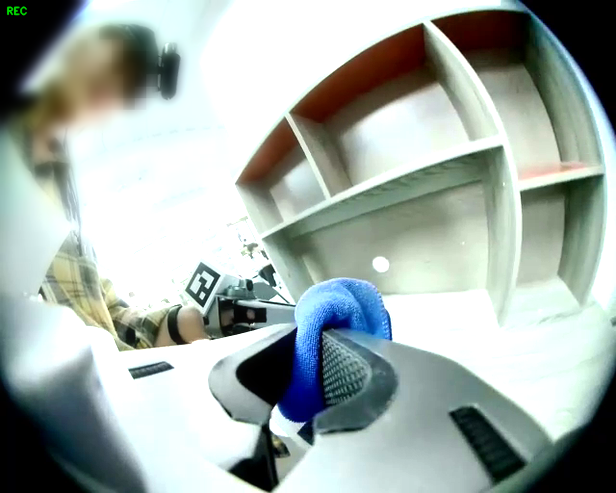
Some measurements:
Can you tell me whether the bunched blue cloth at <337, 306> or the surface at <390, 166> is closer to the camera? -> the bunched blue cloth at <337, 306>
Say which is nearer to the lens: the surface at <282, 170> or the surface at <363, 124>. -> the surface at <363, 124>
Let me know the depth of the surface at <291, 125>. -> ~0.245m
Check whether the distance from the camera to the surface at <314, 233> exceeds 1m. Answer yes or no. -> no
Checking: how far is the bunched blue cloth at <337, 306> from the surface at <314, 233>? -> ~0.435m
